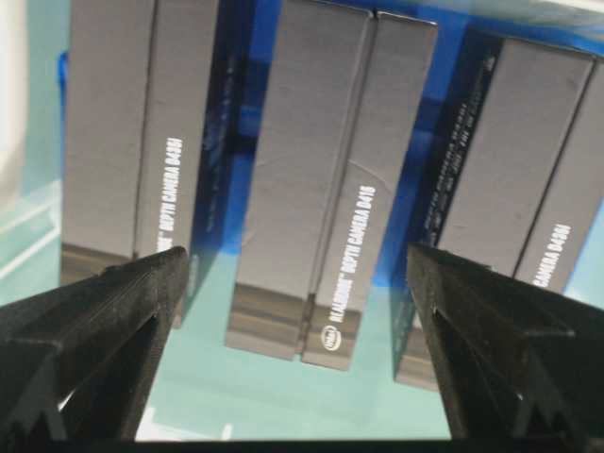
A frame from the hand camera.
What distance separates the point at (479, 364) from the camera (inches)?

Approximately 4.9 in.

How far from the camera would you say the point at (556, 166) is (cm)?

Approximately 21.8 cm.

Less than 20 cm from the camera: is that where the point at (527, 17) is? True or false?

False.

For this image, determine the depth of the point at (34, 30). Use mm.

Approximately 279 mm.

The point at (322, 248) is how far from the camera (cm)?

Approximately 24.2 cm.

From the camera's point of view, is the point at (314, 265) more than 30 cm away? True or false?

False.

